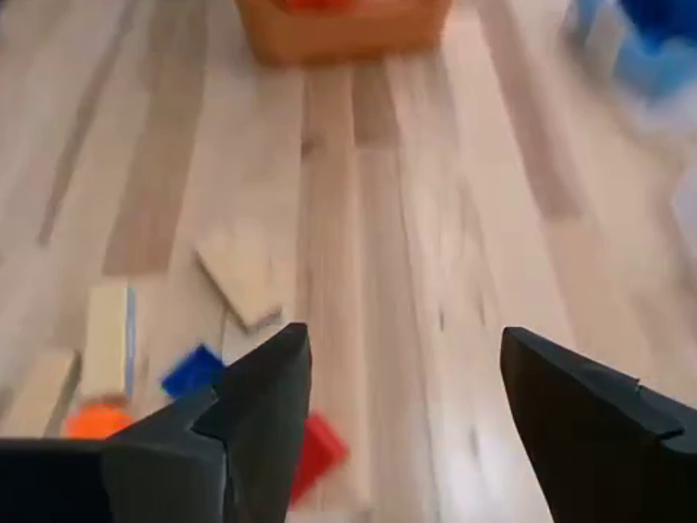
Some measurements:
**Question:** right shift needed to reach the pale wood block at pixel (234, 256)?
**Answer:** no

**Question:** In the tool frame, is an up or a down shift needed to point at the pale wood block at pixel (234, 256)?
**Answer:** The gripper should go down.

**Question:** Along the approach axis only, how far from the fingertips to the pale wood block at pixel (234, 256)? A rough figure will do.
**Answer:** 0.20 m ahead.

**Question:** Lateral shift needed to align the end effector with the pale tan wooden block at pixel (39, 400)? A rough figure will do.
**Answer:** It comes to 0.20 m left.

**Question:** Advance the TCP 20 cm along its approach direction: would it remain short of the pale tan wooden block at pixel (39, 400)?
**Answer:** no

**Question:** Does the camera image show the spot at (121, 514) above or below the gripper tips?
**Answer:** The spot at (121, 514) appears below the gripper tips in the camera image.

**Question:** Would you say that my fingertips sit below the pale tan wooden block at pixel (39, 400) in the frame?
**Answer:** No.

